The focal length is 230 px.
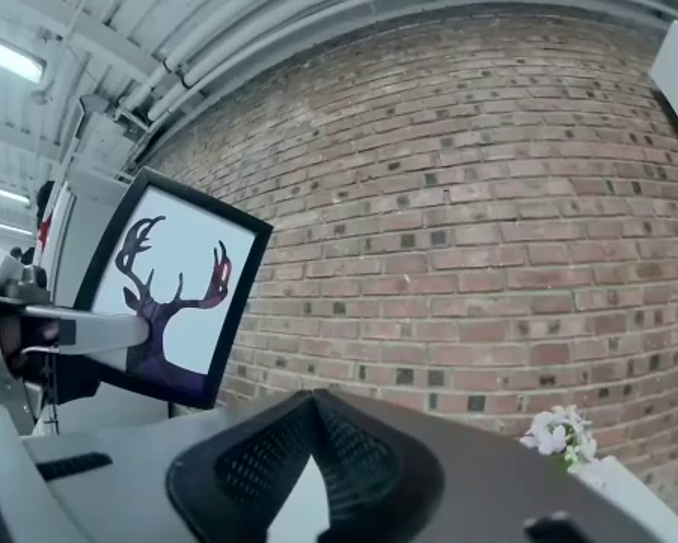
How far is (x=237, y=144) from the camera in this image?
1.011m

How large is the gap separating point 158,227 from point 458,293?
23.38 inches

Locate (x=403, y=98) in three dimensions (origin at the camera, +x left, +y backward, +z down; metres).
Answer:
(-0.238, -0.693, -0.606)

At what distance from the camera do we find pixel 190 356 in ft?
0.565

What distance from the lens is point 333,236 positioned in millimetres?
695

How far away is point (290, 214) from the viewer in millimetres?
777

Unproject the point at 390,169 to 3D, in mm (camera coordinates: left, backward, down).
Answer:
(-161, -662, -308)

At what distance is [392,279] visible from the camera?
603 mm

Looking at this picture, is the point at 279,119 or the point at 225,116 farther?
the point at 225,116

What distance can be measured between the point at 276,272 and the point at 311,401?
691 millimetres

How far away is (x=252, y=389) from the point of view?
70.1 centimetres

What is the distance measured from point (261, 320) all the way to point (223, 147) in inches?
38.42

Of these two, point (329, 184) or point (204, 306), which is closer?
point (204, 306)

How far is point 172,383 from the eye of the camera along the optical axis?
0.160 meters

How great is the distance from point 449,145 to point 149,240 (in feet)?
2.461

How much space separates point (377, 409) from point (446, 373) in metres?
0.523

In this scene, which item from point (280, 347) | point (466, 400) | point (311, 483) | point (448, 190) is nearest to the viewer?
point (311, 483)

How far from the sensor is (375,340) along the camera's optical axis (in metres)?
0.588

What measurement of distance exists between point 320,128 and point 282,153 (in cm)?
18.1

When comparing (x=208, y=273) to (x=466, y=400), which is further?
(x=466, y=400)

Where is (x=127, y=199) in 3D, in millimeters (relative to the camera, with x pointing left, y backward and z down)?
(199, -159, -71)

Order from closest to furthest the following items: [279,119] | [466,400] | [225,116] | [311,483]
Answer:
[311,483], [466,400], [279,119], [225,116]

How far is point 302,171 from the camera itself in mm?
795
